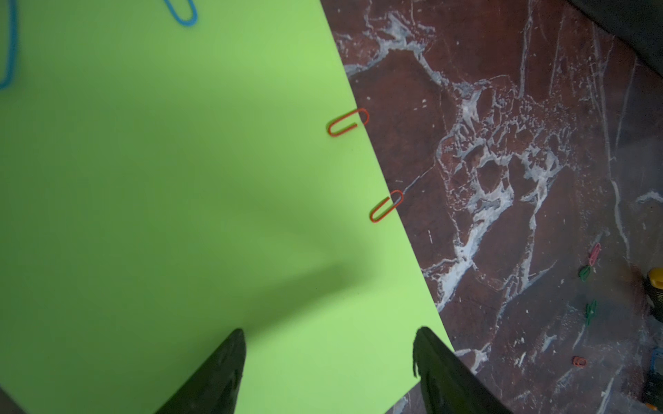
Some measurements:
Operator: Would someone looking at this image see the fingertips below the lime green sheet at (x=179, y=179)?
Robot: yes
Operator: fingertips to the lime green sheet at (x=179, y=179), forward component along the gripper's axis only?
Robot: about 1.8 centimetres
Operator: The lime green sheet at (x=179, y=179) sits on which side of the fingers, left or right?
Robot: left
